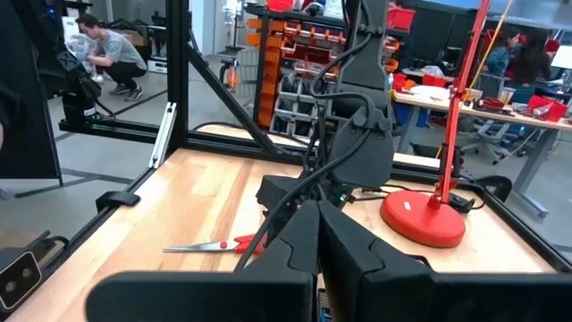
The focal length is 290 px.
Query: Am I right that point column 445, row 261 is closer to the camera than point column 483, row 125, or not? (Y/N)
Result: Y
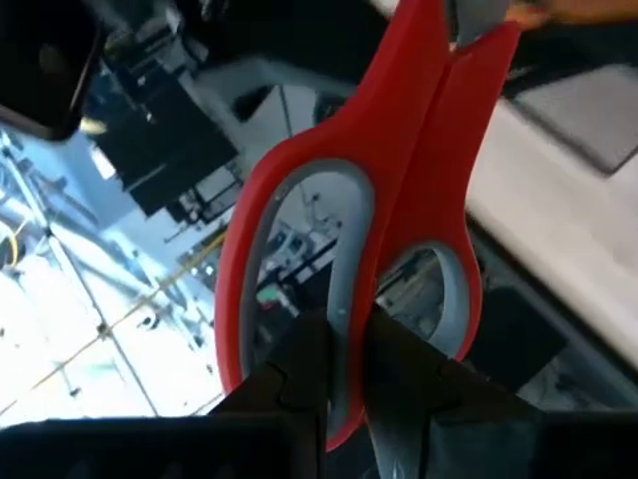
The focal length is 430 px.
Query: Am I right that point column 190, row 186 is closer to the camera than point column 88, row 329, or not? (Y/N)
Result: N
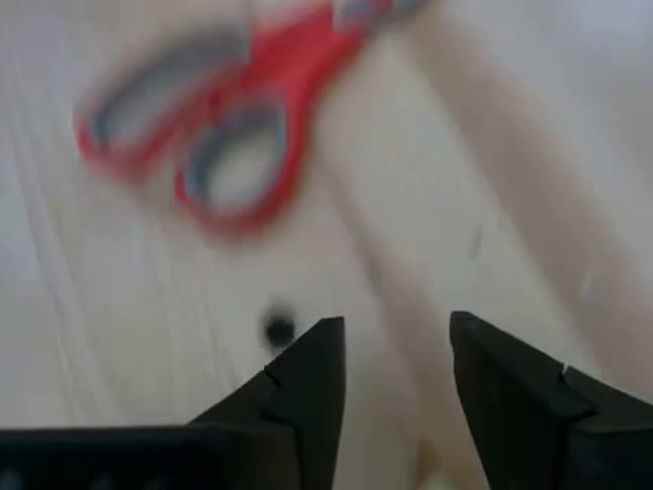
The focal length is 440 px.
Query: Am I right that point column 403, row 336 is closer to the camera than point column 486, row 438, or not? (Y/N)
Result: N
